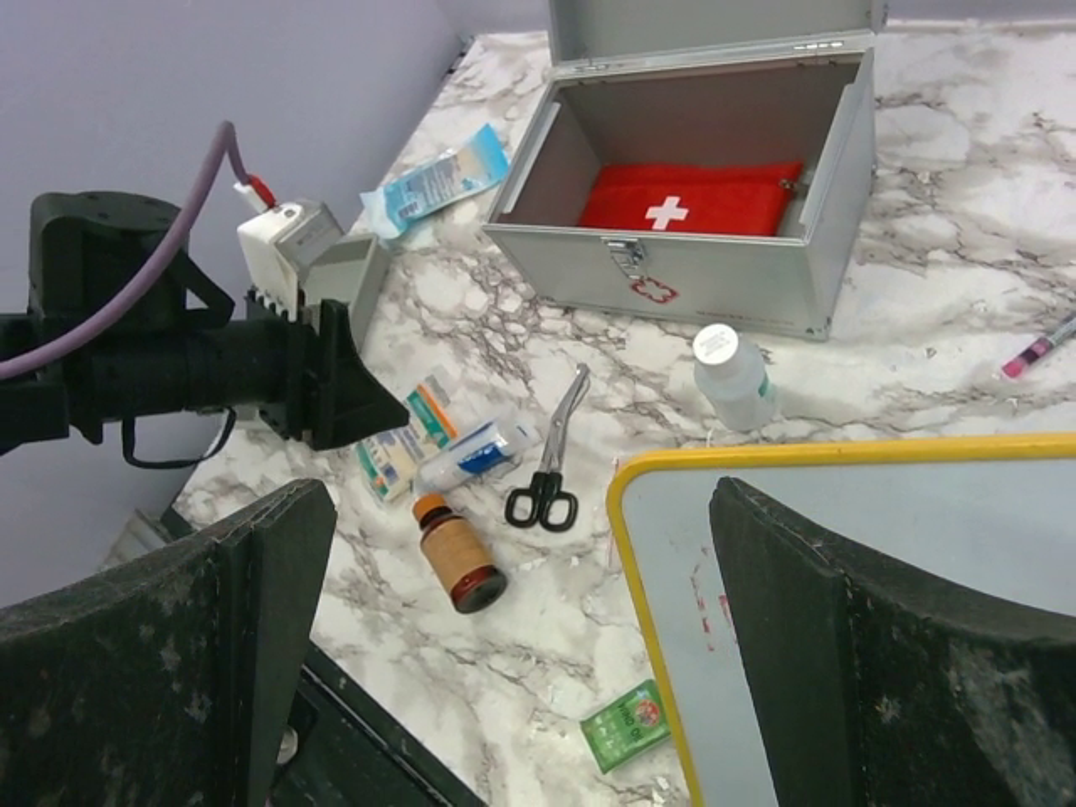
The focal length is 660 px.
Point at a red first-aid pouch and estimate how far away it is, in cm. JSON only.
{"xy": [656, 197], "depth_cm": 57.4}
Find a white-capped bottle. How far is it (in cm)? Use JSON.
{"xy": [730, 365], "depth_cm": 40.8}
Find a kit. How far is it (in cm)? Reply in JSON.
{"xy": [690, 180], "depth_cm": 56.9}
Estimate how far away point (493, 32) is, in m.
0.852
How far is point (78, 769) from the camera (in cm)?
6.9
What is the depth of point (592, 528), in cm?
50.5
